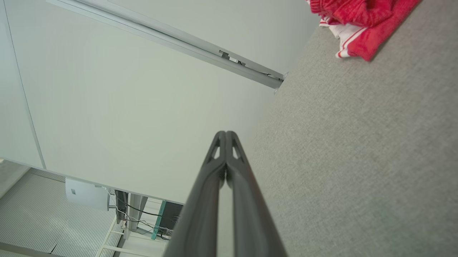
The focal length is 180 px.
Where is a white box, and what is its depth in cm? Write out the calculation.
Location: (87, 194)
Edge pixels: (66, 189), (109, 200)
Size in the image = √((109 - 66)² + (200 - 189)²) = 44 px
Real size ≈ 27.1 cm
Distance = focal length × real size / size in the image = 180 × 27.1 / 44 = 110.9 cm
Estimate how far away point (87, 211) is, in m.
1.854
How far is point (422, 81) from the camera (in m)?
0.129
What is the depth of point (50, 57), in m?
0.630
